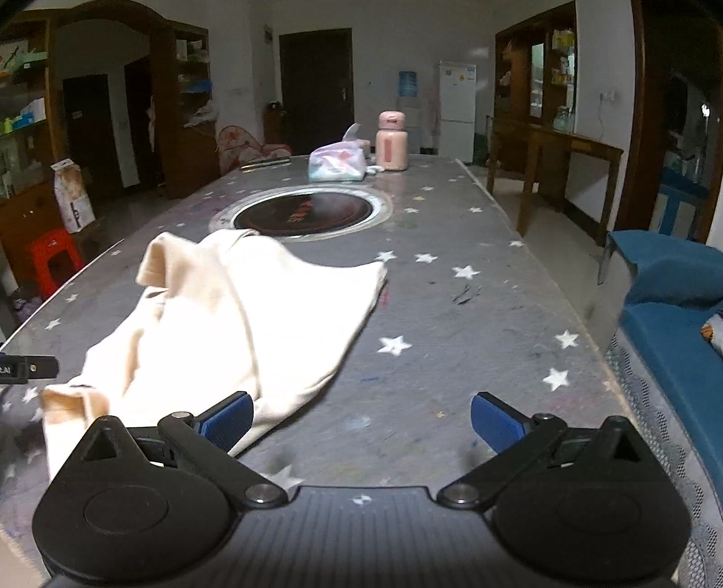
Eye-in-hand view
what is distance of the pink bottle to the camera
(Use 'missing' if it's out of view.) Answer: 75.0 centimeters
Would the spot at (281, 61) be farther from the viewpoint than the spot at (207, 188)? Answer yes or no. Answer: yes
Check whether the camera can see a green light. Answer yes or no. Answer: no
How far away from the viewer does the spot at (367, 130) sit? Answer: 440.0 centimeters
What is the distance between the camera and the round dark cooktop? (Use 'missing' if it's out of view.) Answer: 54.8 centimeters
Please compare the spot at (254, 478) and the soft tissue pack and say which is nearer to the camera. (Use 'missing' if it's out of view.) Answer: the spot at (254, 478)
Give a pixel on a white fridge, and its distance along the optical axis in centimeters. (Use 'missing' if it's out of view.) Answer: (456, 110), 378.1 centimeters
